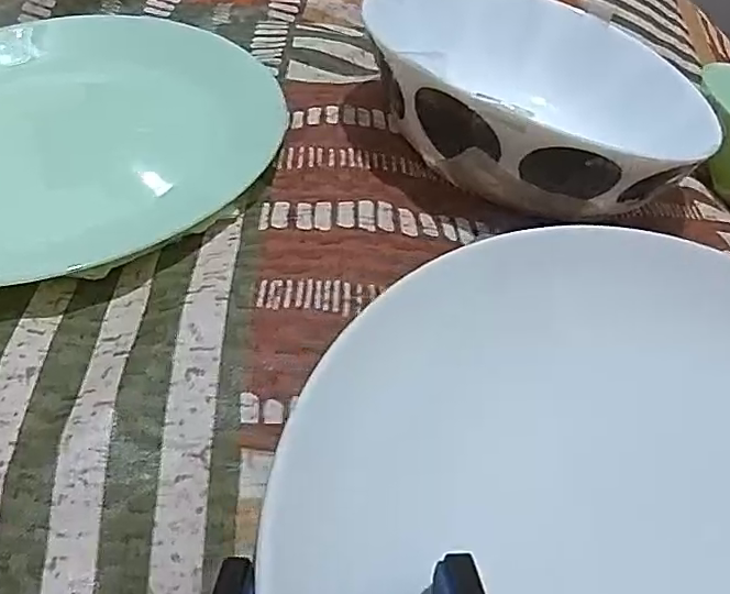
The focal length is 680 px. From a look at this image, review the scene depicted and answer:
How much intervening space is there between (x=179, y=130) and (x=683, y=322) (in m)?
0.18

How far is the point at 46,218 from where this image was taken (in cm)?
19.8

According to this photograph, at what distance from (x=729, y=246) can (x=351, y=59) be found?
18.6 centimetres

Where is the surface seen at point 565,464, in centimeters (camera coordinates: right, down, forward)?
(4.6, 3.7, 14.7)

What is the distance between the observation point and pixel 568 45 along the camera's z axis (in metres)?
0.29

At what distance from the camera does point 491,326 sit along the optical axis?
0.16 meters

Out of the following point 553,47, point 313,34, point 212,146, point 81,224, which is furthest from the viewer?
point 313,34

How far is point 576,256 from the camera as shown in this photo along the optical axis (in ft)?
0.57

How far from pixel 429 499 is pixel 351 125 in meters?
0.16

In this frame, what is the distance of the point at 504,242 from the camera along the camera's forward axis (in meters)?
0.17

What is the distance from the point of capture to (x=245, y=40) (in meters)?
0.31

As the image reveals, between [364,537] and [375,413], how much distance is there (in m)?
0.03

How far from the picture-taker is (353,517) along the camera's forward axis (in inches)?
4.66

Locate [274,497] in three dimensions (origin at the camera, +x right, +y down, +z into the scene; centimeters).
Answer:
(-1.6, 3.5, 11.3)

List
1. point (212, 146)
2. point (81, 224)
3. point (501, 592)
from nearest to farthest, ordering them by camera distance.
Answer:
point (501, 592) → point (81, 224) → point (212, 146)

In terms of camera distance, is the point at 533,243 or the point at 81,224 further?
the point at 81,224

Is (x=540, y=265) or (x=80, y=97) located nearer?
(x=540, y=265)

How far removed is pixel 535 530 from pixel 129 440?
93mm

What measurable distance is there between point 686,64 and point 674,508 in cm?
45.2

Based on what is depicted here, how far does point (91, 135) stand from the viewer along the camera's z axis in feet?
0.77

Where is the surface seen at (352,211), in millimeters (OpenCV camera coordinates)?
(-4, -27, 210)

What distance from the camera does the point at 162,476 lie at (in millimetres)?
141

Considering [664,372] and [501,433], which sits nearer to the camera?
[501,433]
